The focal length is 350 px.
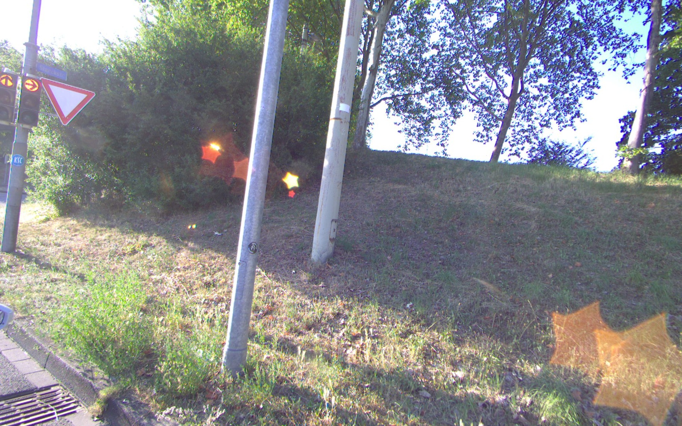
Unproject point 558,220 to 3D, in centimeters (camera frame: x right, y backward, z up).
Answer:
(449, -728, 4)

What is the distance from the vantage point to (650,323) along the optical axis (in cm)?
387

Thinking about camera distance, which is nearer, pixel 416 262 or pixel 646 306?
pixel 646 306

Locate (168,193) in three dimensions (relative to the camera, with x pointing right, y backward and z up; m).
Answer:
(-4.38, -8.82, 0.71)

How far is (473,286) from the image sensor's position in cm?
492

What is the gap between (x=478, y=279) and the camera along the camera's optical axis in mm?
5152

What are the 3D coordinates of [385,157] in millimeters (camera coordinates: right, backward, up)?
(1587, -13001, 2308)

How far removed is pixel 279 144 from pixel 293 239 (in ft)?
14.3

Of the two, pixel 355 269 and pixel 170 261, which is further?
pixel 170 261

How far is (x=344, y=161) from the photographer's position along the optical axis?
569 centimetres

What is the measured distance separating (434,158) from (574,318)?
30.0 ft

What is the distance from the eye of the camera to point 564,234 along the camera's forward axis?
6735 millimetres

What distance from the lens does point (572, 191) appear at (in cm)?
878

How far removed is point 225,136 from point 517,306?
7.72 m

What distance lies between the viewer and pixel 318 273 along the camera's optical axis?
5426 millimetres

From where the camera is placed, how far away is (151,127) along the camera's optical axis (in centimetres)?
827

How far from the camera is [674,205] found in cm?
766

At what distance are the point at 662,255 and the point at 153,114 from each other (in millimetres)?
10827

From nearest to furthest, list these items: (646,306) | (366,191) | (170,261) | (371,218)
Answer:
(646,306)
(170,261)
(371,218)
(366,191)

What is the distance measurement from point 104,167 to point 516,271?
10.4 metres

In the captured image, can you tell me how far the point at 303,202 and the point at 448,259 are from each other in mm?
4465

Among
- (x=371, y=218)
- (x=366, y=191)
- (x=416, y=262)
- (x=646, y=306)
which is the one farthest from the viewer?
(x=366, y=191)

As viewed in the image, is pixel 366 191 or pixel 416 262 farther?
pixel 366 191
